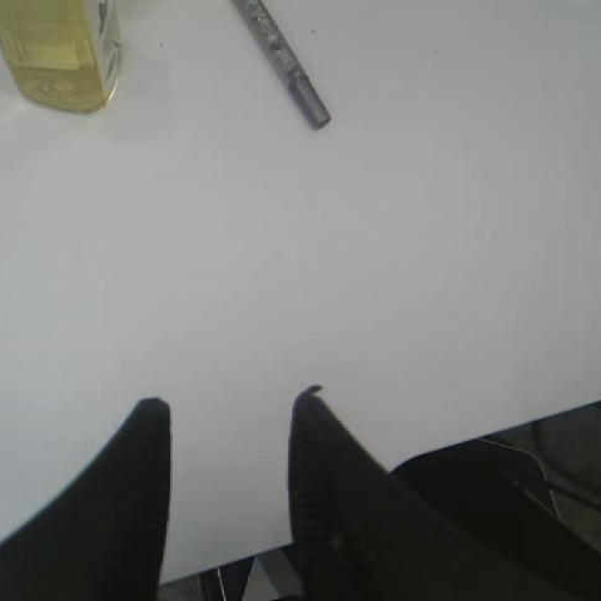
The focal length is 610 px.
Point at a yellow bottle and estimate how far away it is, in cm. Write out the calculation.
Location: (60, 44)
Opposite edges: (4, 55), (119, 55)
Span in pixels = 119 - 4 = 115 px
True span ~ 6.6 cm
Depth = focal length * true span / span in pixels = 610 * 6.6 / 115 = 35.0 cm
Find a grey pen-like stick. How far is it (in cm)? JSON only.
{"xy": [274, 40], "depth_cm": 39.5}
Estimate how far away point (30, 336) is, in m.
0.35
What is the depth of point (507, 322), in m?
0.38
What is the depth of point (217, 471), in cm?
34.3
